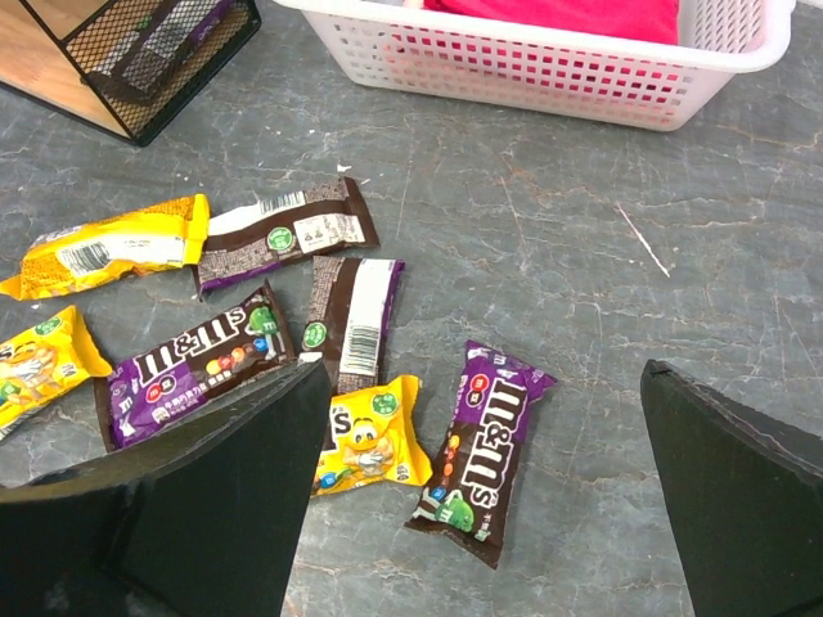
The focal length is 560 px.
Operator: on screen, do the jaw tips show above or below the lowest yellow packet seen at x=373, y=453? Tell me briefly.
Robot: In the picture, the jaw tips are above the lowest yellow packet seen at x=373, y=453.
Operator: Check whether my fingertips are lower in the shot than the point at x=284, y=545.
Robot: No.
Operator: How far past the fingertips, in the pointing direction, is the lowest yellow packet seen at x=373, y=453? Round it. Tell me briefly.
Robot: Close to 5 cm.
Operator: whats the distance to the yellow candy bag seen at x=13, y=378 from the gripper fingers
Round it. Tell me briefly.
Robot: 32 cm away.
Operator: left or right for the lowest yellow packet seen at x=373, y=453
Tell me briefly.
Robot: The lowest yellow packet seen at x=373, y=453? left.
